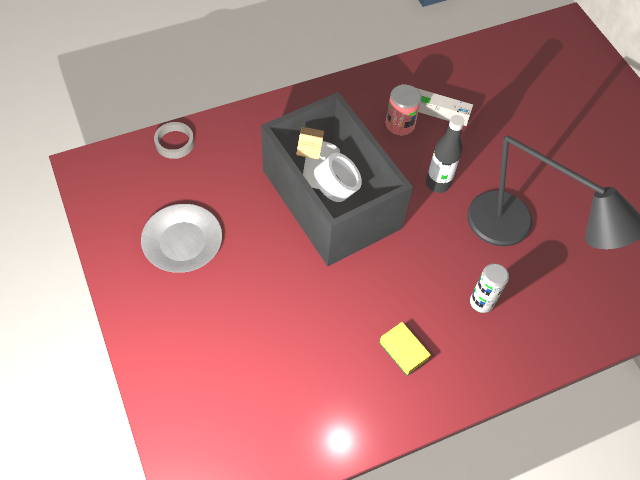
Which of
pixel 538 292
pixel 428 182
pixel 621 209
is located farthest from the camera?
pixel 428 182

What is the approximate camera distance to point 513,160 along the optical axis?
182.9cm

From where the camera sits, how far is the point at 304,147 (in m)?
1.637

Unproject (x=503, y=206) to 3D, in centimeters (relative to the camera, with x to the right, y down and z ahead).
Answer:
(42.8, -7.8, 173.7)

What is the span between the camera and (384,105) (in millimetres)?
1902

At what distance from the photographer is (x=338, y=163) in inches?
64.52

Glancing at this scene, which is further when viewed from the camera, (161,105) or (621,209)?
(161,105)

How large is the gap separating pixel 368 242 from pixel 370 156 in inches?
7.56

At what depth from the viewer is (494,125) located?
188.3 cm

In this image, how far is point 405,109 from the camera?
1767 millimetres

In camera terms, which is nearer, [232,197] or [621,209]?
[621,209]

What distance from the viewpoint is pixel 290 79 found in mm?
2997

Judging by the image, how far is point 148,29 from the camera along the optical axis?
10.189ft

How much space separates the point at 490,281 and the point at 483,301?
79mm

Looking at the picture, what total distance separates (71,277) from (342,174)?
1.259 metres

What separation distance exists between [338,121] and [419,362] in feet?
1.937

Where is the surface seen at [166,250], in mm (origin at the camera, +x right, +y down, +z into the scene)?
(-341, 23, 1658)
